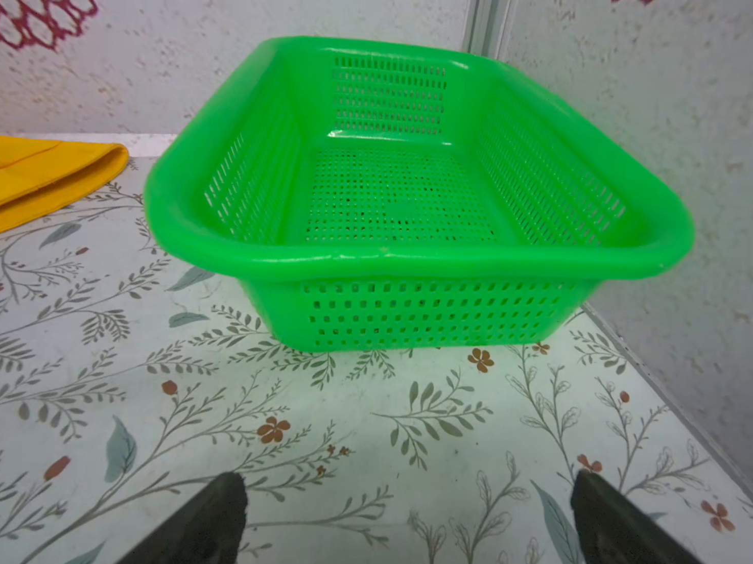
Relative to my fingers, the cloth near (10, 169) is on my left.
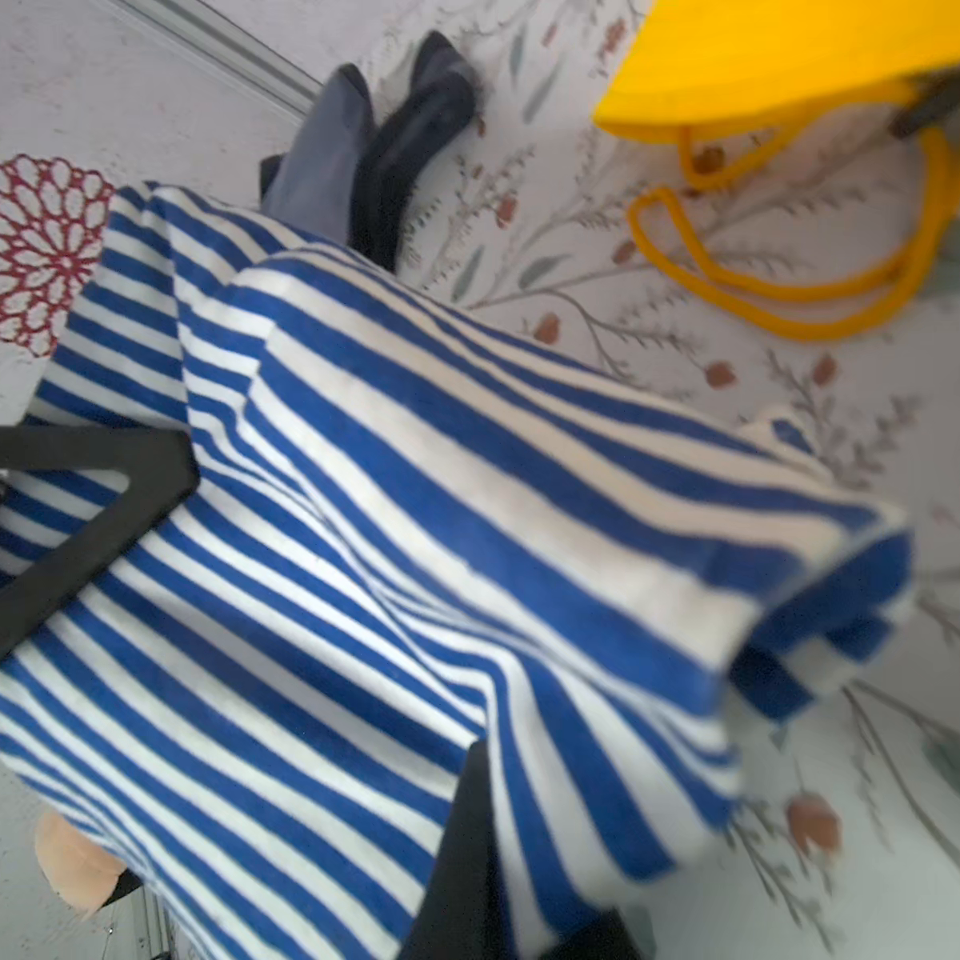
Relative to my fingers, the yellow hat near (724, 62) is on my right.
